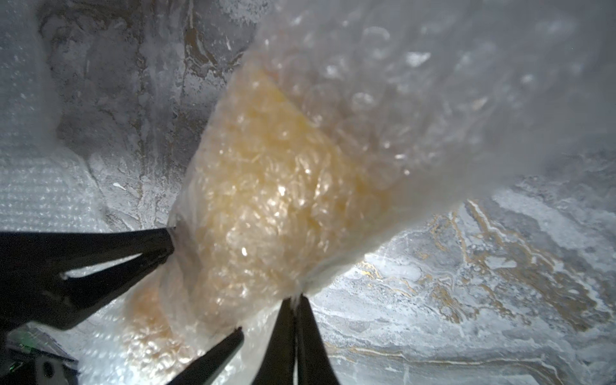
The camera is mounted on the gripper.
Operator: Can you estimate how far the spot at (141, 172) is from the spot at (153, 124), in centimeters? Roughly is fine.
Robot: My estimate is 4 centimeters.
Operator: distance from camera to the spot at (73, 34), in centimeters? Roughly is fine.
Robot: 17 centimeters from the camera.
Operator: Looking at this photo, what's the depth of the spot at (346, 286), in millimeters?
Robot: Roughly 167 millimeters.
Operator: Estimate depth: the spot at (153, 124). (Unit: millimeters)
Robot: The depth is 174 millimeters.
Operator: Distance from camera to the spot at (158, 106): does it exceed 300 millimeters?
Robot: No.
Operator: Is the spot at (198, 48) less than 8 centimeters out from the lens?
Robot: No.
